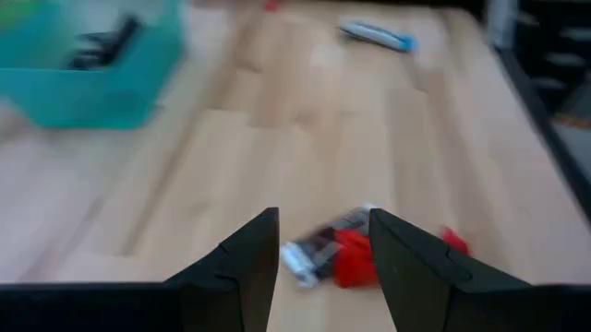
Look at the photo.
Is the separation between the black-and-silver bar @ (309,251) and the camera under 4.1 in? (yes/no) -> no
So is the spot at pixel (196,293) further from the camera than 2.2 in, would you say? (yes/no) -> no
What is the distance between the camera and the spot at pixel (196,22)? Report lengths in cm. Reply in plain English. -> From where the picture was taken, the spot at pixel (196,22) is about 41 cm away.
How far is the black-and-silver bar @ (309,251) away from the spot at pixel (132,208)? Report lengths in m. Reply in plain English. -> The distance from the black-and-silver bar @ (309,251) to the spot at pixel (132,208) is 0.14 m.
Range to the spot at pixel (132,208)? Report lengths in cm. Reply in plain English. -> The camera is separated from the spot at pixel (132,208) by 22 cm.
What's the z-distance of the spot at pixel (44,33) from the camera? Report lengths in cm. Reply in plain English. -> From the viewpoint of this photo, the spot at pixel (44,33) is 30 cm away.
